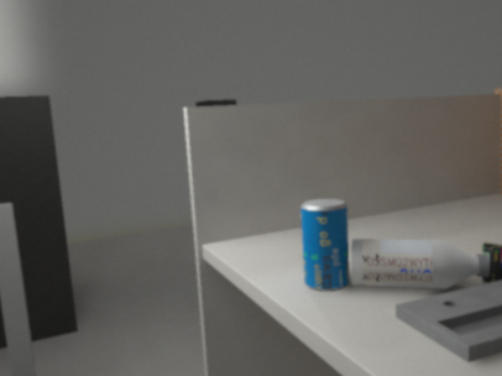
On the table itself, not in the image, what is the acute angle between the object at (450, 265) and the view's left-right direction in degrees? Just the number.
18
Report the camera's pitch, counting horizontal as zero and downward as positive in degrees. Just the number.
9
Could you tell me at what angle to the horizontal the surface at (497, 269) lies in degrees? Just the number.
90
